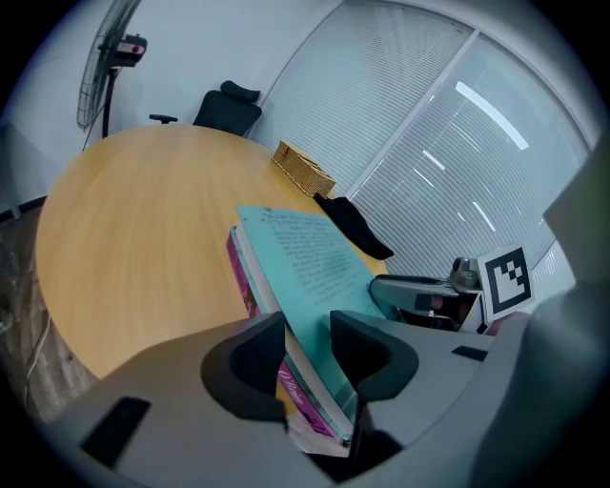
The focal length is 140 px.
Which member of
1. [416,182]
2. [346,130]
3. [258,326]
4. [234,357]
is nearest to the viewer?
[234,357]

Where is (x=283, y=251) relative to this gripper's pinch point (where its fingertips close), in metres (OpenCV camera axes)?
(-0.028, -0.046, 0.016)

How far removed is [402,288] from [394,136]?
780 mm

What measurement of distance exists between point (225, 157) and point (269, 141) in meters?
0.798

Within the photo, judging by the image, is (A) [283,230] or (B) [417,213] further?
(B) [417,213]

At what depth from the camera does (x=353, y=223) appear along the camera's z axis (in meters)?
0.481

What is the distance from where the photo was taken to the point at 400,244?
67.9cm

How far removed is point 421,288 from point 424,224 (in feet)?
2.208

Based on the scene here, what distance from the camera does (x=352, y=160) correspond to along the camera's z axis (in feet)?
2.304

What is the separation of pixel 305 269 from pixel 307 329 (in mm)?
50

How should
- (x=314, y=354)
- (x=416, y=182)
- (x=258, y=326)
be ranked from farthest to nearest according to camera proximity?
(x=416, y=182) > (x=314, y=354) > (x=258, y=326)

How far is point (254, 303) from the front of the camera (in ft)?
0.411

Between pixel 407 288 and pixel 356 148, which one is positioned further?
pixel 356 148

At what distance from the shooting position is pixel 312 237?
0.500 feet

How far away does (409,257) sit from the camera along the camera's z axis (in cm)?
66.6

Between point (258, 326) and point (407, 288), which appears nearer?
point (258, 326)

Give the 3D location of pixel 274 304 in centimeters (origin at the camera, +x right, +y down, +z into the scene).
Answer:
(-2.5, 4.8, 10.7)

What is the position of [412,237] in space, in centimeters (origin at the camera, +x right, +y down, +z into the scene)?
(54.0, -2.8, 64.0)

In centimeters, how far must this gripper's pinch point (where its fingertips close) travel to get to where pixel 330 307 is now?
1.5

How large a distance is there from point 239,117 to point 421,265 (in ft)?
5.196

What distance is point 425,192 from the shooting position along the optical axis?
0.558m

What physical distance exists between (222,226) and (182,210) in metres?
0.066

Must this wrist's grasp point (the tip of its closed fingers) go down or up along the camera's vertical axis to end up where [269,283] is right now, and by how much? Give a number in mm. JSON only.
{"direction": "up", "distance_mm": 22}

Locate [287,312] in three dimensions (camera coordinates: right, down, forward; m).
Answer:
(-0.014, 0.051, 0.100)

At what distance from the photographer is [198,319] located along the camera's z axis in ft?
0.345

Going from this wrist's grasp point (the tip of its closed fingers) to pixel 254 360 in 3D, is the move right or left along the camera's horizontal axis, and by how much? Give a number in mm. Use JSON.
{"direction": "left", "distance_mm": 33}

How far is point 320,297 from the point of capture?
0.119 m
